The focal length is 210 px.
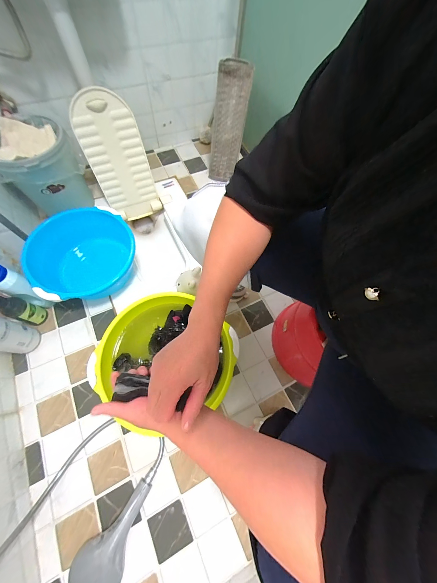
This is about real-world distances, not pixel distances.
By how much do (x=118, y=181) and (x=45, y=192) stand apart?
0.265 m

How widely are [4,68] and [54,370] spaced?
1.009 meters

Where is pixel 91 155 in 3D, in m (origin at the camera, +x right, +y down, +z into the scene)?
(-0.487, -0.520, 0.804)

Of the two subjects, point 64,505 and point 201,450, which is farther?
point 64,505

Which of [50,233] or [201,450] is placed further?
[50,233]

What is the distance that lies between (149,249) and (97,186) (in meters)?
0.400

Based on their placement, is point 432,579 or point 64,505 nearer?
point 432,579

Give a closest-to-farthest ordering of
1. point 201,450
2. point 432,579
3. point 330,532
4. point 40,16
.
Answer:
point 432,579
point 330,532
point 201,450
point 40,16

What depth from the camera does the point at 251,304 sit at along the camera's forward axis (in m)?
0.797

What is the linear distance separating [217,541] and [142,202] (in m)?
1.197

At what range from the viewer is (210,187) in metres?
0.386

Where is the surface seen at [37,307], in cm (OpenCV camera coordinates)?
(-61.1, 5.4, 71.1)

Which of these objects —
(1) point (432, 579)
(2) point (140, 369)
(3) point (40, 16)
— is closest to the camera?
(1) point (432, 579)

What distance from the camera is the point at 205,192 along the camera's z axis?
38.9cm

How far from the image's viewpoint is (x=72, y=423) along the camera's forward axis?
2.032 feet

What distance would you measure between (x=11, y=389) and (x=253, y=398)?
74.3 cm

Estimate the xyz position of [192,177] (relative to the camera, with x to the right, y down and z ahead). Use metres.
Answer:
(-0.131, -0.567, 1.049)

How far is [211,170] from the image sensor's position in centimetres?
102.0

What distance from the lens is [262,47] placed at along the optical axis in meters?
0.870

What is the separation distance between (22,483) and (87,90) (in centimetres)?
115.7

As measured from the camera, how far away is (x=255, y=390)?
692 millimetres

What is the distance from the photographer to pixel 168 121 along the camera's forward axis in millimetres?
1045

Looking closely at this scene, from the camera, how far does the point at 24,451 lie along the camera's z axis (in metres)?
0.582
